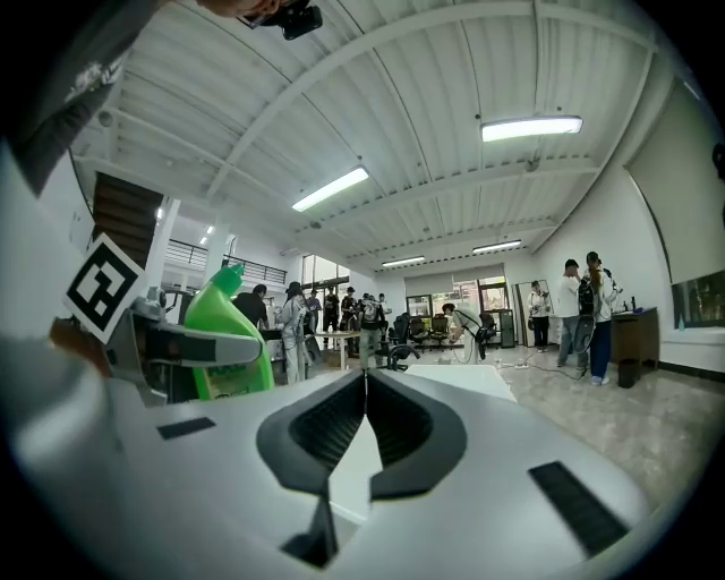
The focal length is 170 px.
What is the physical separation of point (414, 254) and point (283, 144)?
403.4 cm

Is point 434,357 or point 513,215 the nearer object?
point 513,215

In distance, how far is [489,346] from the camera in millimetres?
4303

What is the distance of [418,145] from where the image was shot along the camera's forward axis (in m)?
1.63

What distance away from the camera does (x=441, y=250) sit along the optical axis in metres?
4.47

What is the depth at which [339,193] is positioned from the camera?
249.3 cm

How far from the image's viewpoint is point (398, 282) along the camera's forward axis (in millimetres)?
5426

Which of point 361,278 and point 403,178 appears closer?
point 403,178

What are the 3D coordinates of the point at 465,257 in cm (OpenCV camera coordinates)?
(309.9, -79.2, 472.8)

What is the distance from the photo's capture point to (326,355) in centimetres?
384.4

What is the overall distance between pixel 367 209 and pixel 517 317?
508.6 cm

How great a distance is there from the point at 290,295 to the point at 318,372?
1.77 m

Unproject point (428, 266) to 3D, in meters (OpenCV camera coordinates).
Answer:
(2.060, -0.533, 5.142)

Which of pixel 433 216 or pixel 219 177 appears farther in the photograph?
pixel 433 216

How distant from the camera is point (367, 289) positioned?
5304mm

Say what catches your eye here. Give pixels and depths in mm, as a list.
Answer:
- cleaner bottle (220, 310): 146 mm

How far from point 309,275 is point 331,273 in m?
0.96

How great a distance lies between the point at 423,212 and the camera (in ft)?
9.77
